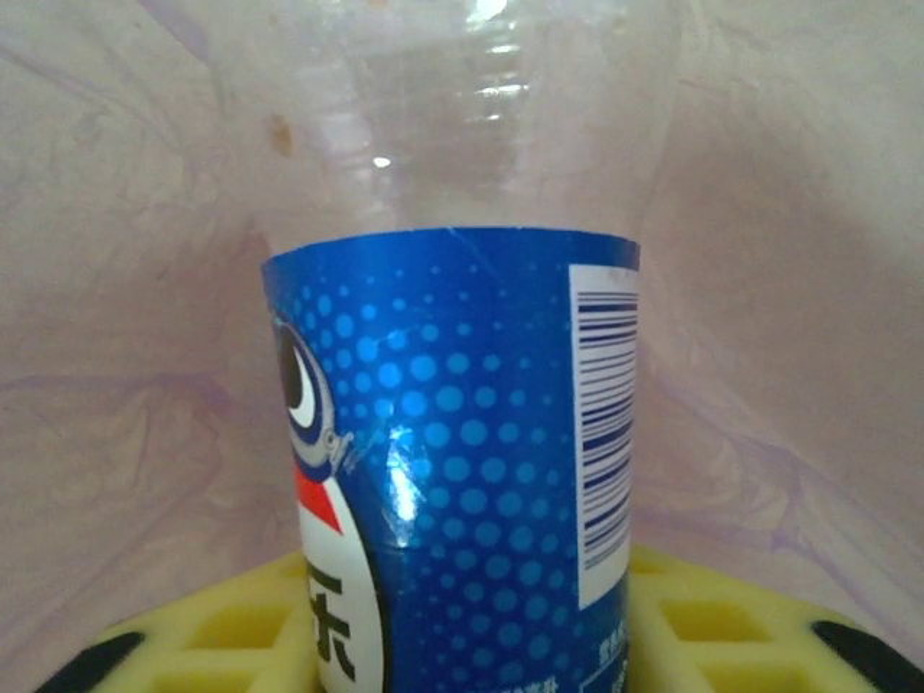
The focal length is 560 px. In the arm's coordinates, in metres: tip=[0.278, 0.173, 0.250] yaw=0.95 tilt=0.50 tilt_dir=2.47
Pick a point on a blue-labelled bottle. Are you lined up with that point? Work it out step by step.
Blue-labelled bottle: at (455, 462)
Where the gripper would land: (476, 567)
Error right in the picture ≈ -0.003 m
Error up in the picture ≈ 0.023 m
Picture right, in the arm's axes = (cos(yaw), sin(yaw)) = (cos(0.95), sin(0.95)) = (0.582, 0.813)
Picture up, in the arm's axes = (-sin(yaw), cos(yaw)) = (-0.813, 0.582)
Move = error right · picture right + error up · picture up = -0.003 · (0.582, 0.813) + 0.023 · (-0.813, 0.582) = (-0.020, 0.011) m
New position = tip + move = (0.278, 0.173) + (-0.020, 0.011) = (0.258, 0.184) m
Distance to move = √((-0.020)² + 0.011²) = 0.023 m
Lined up (within 0.02 m)? 0.023 ≥ 0.02, so no
